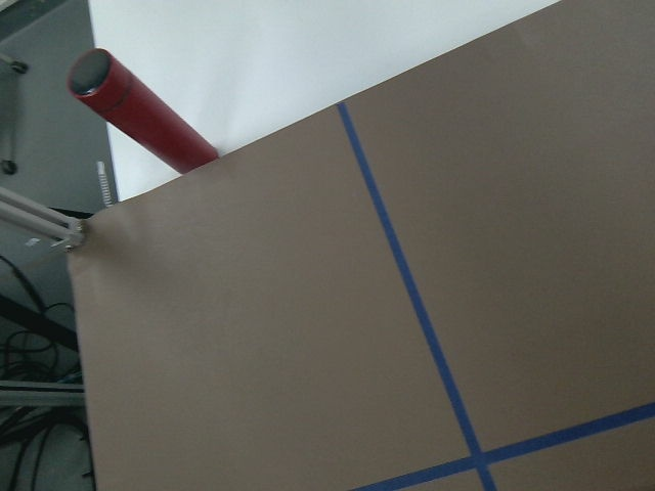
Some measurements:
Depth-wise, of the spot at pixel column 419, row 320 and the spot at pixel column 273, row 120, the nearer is the spot at pixel column 419, row 320.
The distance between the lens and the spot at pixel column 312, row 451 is 45.1 cm.
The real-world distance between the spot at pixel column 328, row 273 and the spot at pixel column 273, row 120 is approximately 30.9 cm.
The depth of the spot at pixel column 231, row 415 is 48.6 cm.
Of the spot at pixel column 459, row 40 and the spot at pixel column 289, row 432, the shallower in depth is the spot at pixel column 289, row 432.
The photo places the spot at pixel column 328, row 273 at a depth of 49.9 cm.
